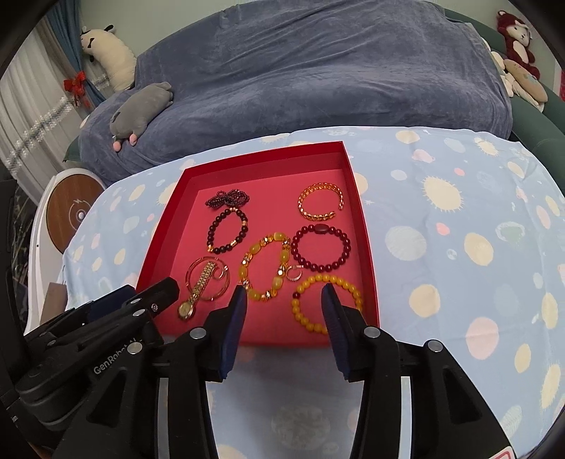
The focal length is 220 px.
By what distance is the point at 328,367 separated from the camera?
165mm

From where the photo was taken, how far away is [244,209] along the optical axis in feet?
0.965

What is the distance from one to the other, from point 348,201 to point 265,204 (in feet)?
0.353

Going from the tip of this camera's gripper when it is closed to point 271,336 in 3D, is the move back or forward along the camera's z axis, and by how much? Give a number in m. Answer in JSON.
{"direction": "forward", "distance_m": 0.063}

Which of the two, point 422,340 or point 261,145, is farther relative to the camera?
point 261,145

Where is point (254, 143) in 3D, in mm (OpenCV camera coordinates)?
(-58, -183, 398)

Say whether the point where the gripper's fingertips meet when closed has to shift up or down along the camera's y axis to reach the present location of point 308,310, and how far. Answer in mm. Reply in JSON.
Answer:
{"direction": "down", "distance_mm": 32}

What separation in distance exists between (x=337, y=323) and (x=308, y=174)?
0.825ft

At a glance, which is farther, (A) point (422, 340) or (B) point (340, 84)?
(B) point (340, 84)

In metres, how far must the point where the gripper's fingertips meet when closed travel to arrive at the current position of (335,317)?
0.043

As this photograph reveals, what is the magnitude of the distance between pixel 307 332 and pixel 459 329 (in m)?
0.154

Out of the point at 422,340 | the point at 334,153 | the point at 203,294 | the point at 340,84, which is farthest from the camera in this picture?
the point at 340,84

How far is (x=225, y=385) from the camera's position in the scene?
0.171 metres

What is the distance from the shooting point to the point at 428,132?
31.8 cm

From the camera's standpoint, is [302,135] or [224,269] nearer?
[224,269]

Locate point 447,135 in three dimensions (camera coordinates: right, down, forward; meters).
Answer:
(0.324, -0.202, 0.306)

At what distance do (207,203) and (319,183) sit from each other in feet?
0.528

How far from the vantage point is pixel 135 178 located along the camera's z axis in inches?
18.35

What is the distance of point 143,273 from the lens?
212 millimetres

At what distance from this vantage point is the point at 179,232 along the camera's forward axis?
11.33 inches

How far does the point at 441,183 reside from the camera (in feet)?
0.811

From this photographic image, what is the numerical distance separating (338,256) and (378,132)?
10.57 inches

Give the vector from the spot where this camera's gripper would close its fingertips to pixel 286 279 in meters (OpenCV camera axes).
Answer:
(0.002, 0.007, 0.094)

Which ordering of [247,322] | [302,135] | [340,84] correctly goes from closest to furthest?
[247,322] < [302,135] < [340,84]

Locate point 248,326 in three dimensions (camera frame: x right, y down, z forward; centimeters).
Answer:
(-3.5, 8.7, 20.3)

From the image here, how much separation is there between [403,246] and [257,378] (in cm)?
20.0

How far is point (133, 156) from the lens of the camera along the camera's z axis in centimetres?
82.8
